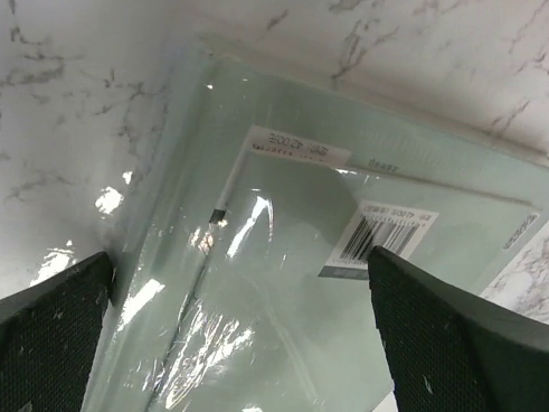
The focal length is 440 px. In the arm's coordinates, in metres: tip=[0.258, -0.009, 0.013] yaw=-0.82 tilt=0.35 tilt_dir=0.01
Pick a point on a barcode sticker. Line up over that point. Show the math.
Barcode sticker: at (395, 227)
Where the gripper would land: (236, 259)
Gap right in the image ~ 0.053 m
Gap up in the image ~ 0.009 m
Image right, in the arm's axes = (cos(yaw), sin(yaw)) = (cos(-0.82), sin(-0.82)) = (0.682, -0.731)
Image up, in the arm's axes = (-sin(yaw), cos(yaw)) = (0.731, 0.682)
Move = gap right * image right + gap up * image up = 0.053 * (0.682, -0.731) + 0.009 * (0.731, 0.682) = (0.043, -0.033) m
New position = tip + move = (0.258, -0.009) + (0.043, -0.033) = (0.301, -0.042) m
Distance to move = sqrt(0.043**2 + (-0.033)**2) = 0.054 m
Already lined up (within 0.02 m)? 0.054 >= 0.02, so no
